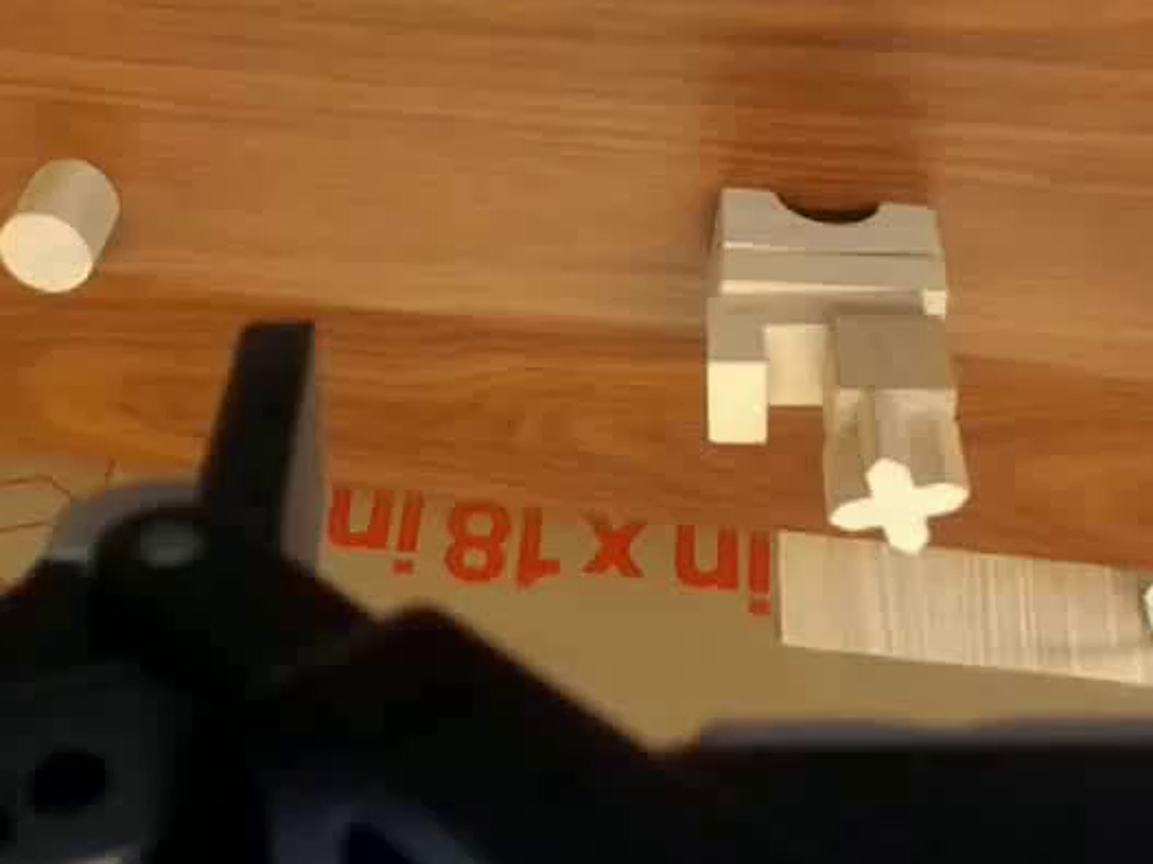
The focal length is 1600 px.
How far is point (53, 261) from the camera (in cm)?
47.4
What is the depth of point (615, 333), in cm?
50.4
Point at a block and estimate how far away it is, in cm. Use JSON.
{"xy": [758, 222], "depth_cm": 45.6}
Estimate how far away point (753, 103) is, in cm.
45.2
